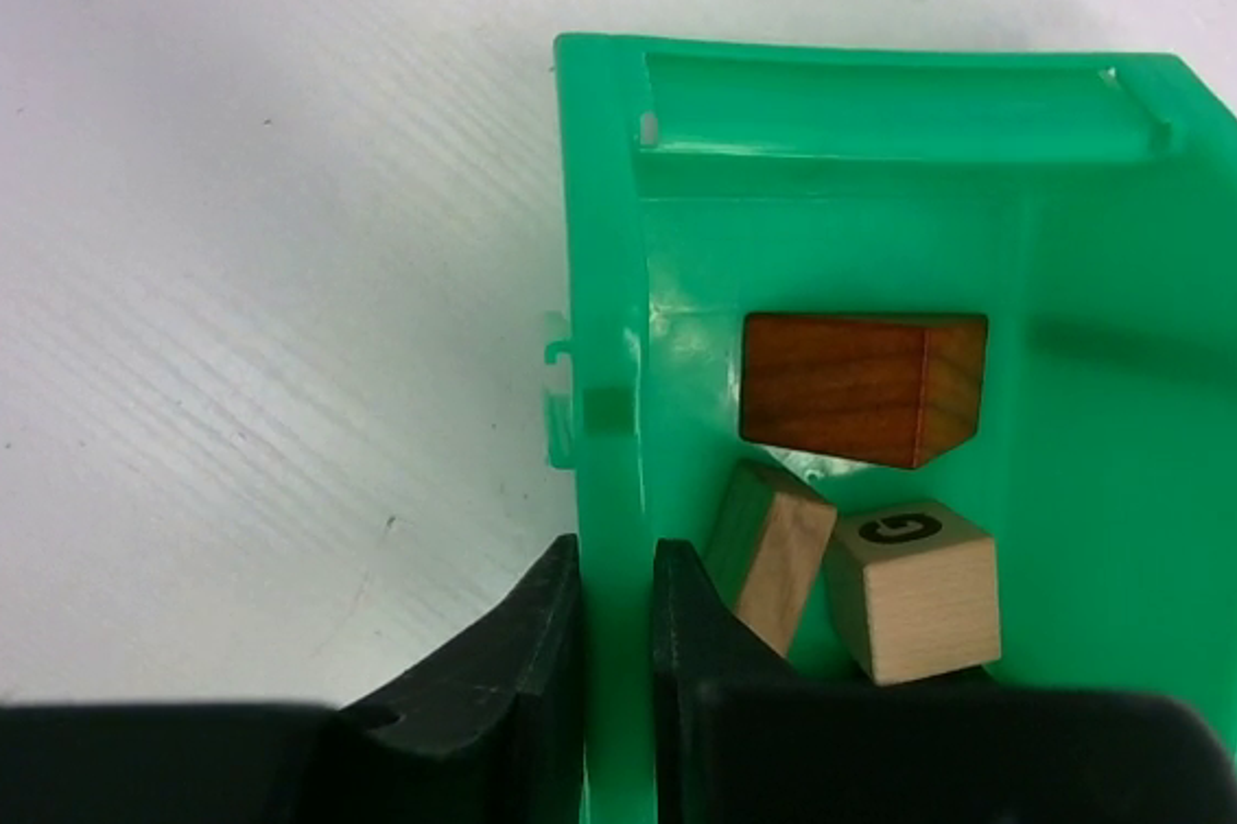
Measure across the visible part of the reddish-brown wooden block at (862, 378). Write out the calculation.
Real size: about 3.1 cm
Edge pixels: (862, 461), (863, 315)
Size in pixels = sqrt((863 - 862)^2 + (461 - 315)^2) = 146 px
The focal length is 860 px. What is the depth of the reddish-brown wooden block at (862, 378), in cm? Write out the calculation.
Depth = focal length * real size / size in pixels = 860 * 3.1 / 146 = 18.3 cm
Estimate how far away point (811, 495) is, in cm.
18.9
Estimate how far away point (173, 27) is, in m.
0.173
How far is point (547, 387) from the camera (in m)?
0.196
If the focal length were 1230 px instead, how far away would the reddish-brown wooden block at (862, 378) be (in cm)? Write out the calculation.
Depth = focal length * real size / size in pixels = 1230 * 3.1 / 146 = 26.1 cm
